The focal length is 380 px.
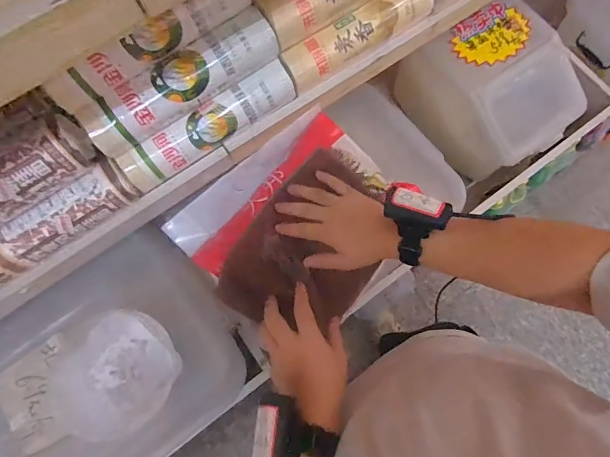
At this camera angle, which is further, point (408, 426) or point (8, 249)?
point (8, 249)

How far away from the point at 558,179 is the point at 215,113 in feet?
4.67

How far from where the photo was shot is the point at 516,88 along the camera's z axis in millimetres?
666

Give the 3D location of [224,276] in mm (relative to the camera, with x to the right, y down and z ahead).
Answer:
(-109, 65, 529)

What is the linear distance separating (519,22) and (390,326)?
953 mm

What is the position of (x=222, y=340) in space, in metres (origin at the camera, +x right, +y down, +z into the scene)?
(-0.121, 0.168, 0.575)

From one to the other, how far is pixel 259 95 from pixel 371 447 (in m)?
0.41

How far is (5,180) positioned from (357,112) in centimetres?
50.3

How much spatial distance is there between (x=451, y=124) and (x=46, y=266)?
0.75m

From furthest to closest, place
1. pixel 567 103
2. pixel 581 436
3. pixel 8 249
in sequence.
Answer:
pixel 567 103, pixel 8 249, pixel 581 436

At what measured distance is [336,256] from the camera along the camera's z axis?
48.7cm

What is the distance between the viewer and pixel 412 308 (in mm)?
1367

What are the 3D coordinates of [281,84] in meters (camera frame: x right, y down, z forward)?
(-0.029, -0.189, 0.494)

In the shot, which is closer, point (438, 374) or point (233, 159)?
point (438, 374)

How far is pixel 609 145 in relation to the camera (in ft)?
4.54

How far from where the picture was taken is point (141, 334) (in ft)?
1.85

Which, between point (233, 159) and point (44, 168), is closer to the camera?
point (44, 168)

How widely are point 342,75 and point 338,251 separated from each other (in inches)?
9.86

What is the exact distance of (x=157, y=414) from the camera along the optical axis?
518 millimetres

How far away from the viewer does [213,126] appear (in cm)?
48.9

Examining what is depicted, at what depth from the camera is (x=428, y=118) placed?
839 millimetres

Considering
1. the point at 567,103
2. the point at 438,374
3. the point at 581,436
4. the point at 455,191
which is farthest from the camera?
the point at 567,103

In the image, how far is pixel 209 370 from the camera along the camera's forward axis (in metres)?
0.56
